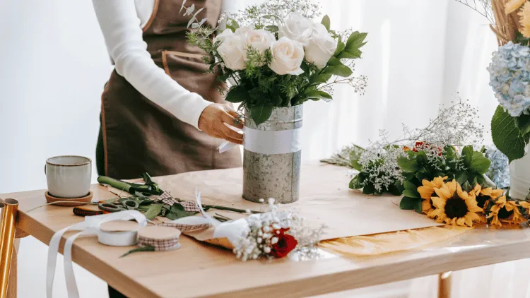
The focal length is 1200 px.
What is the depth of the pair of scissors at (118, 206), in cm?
233.2
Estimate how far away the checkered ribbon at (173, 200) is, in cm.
236.7
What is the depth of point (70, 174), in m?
2.359
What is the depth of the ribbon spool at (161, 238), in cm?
213.9
